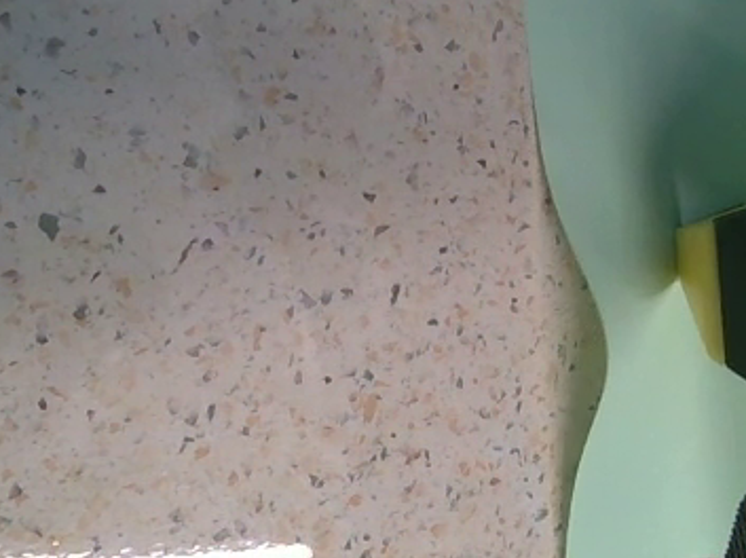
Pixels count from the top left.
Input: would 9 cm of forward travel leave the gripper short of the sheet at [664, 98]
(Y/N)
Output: Y
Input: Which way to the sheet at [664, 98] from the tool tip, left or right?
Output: right
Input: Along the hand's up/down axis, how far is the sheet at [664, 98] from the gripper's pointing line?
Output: up by 0.4 cm
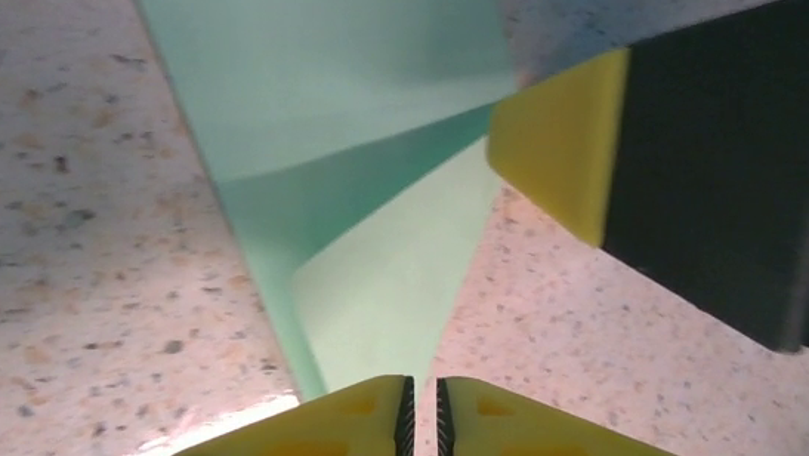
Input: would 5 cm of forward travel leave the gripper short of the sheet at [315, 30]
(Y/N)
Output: Y
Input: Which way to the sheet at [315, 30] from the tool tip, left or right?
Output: left
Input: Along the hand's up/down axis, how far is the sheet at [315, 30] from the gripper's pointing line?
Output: up by 4.3 cm
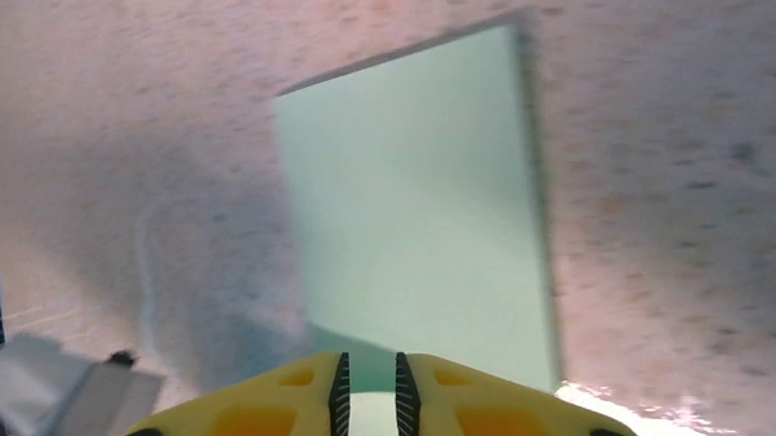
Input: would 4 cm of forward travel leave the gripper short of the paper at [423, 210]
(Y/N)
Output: Y
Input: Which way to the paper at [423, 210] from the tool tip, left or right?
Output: right
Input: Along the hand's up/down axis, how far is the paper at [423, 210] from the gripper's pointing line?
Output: up by 0.2 cm
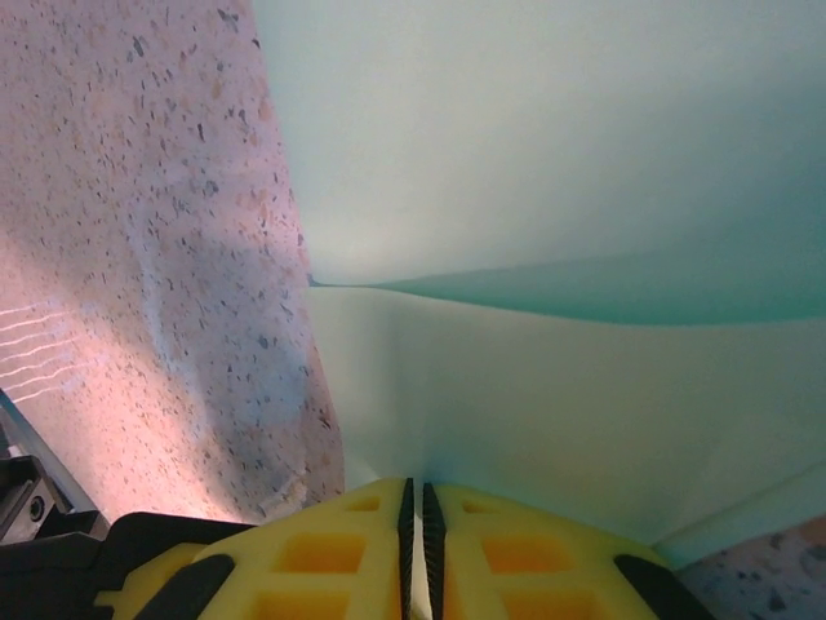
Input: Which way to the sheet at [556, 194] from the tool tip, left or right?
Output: right
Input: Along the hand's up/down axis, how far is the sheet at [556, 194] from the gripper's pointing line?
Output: up by 5.8 cm
